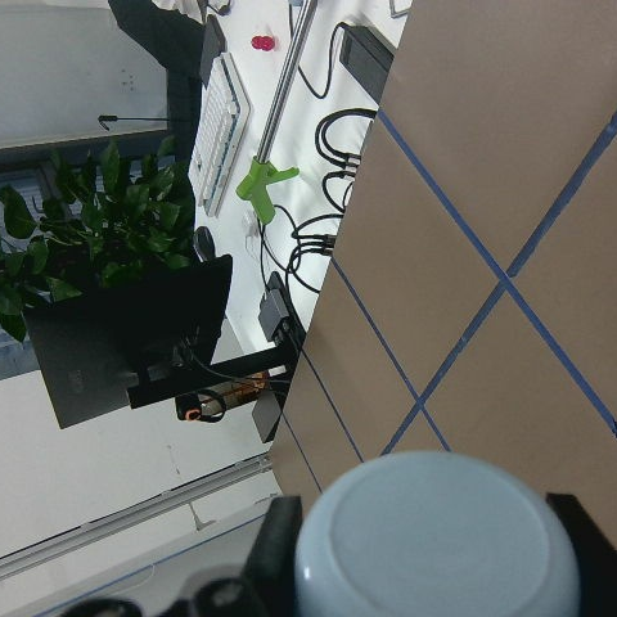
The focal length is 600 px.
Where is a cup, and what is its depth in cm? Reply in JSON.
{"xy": [433, 541], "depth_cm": 12.3}
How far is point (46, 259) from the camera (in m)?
2.66
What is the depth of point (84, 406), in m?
1.15
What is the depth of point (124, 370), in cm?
109.5
